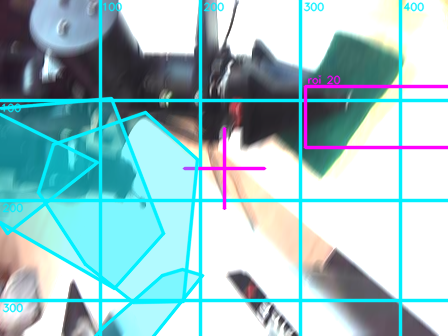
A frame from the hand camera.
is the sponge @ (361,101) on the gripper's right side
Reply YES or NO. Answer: YES.
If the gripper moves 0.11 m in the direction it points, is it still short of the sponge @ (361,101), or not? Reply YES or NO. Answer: YES.
